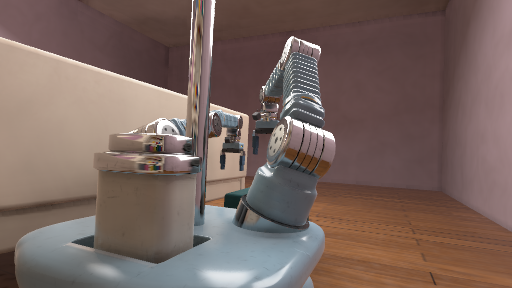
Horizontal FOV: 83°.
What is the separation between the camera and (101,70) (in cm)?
92.2

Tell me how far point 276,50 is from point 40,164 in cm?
504.7

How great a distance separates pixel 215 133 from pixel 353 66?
4321 millimetres

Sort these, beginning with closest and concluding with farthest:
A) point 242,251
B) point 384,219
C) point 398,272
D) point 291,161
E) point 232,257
1. point 232,257
2. point 242,251
3. point 291,161
4. point 398,272
5. point 384,219

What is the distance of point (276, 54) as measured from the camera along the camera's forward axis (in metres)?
5.380

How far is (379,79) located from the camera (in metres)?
4.641

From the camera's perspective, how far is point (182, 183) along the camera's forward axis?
0.454m

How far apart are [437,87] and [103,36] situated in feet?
17.813

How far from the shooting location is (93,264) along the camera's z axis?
0.391 m

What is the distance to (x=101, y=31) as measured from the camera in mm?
4885

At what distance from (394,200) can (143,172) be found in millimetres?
3197

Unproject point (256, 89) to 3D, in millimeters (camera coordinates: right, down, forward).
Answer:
(10, -1040, 5514)

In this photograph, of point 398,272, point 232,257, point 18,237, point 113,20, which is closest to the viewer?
point 232,257

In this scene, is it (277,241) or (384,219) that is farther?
(384,219)

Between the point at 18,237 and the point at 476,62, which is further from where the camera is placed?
the point at 476,62

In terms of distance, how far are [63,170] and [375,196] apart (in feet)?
10.611

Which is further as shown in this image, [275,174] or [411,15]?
[411,15]

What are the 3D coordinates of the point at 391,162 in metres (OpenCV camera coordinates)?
(2.117, 0.289, 4.517)

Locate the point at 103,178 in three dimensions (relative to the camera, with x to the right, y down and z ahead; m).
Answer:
(-0.244, 0.055, 0.463)

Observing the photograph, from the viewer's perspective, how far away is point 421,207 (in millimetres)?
2722

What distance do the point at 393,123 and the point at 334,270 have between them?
3949 mm

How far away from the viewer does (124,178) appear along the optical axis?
0.442m

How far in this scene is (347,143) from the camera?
4796mm
